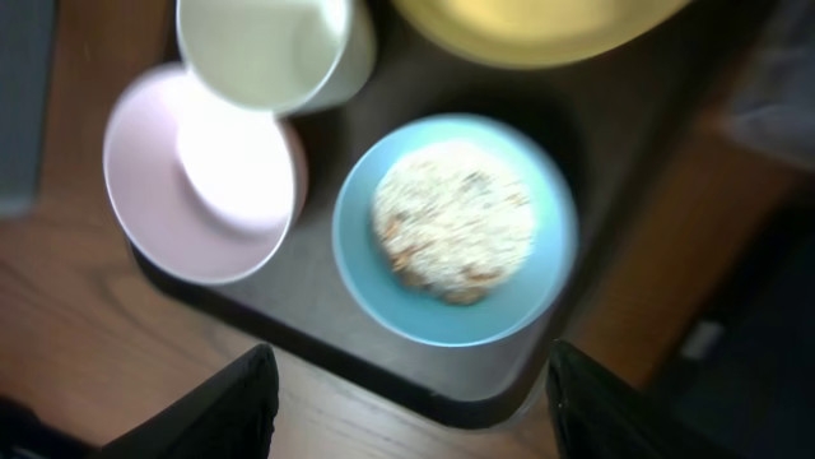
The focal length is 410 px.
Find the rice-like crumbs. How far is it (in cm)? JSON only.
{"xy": [453, 218], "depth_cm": 24.9}
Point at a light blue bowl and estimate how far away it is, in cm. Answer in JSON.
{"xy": [363, 255], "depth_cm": 24.2}
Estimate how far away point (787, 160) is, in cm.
21.6
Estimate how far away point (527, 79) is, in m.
0.230
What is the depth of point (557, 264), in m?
0.227
